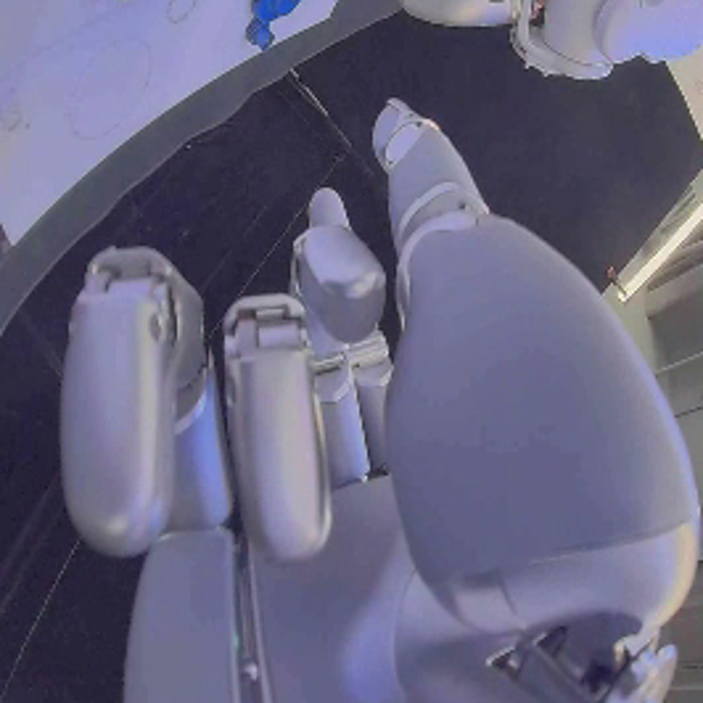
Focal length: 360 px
Prompt: Of the two, the spot at column 511, row 170 and the spot at column 162, row 46, which is closest to the camera?
Response: the spot at column 162, row 46

Prompt: Would the spot at column 278, row 167 be more than 2000 mm from the camera in this shot?
Response: nope

Prompt: The spot at column 276, row 204: more than 500 mm from the lens or not?
Response: yep

Prompt: What is the direct line distance between the spot at column 307, row 107 and the spot at column 276, row 204 (millimeters)?
Response: 285 mm

Prompt: Depth ordering question: the spot at column 223, row 151 in front of the spot at column 307, row 107 relative to the camera?
Response: yep

Prompt: distance from camera to the spot at column 630, row 183 (millimeters)?
Response: 807 mm

